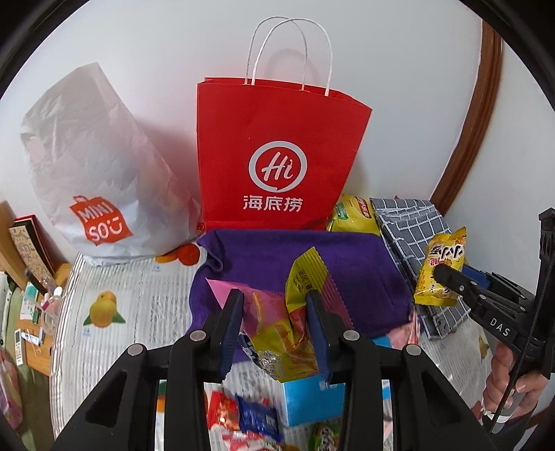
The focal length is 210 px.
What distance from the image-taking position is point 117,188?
20.3cm

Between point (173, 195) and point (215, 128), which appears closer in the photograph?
point (215, 128)

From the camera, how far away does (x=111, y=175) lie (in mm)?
186

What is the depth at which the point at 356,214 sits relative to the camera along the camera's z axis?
430 millimetres

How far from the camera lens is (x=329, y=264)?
1.236 feet

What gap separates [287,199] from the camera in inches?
13.18

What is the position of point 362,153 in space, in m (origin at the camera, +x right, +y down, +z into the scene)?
(0.200, -0.197, 0.425)

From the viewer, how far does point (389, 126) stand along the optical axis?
1.246 feet

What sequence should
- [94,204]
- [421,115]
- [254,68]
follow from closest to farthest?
[94,204], [254,68], [421,115]

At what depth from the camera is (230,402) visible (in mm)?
194

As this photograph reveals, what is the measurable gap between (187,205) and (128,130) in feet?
0.55

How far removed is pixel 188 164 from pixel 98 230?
0.21m

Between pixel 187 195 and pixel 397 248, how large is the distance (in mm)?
404

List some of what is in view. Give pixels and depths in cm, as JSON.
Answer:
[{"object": "purple towel", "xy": [347, 263], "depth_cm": 38.3}, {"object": "fruit-print tablecloth", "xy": [139, 312], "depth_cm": 26.1}, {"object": "white MINISO bag", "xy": [94, 188], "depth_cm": 18.5}, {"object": "red paper bag", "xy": [277, 155], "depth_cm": 27.8}]

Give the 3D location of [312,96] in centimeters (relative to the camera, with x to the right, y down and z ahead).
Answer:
(4.8, -17.7, 21.6)

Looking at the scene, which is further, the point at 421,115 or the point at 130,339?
the point at 421,115

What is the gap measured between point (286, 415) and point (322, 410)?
0.04m

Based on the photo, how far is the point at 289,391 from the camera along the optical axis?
0.591 ft
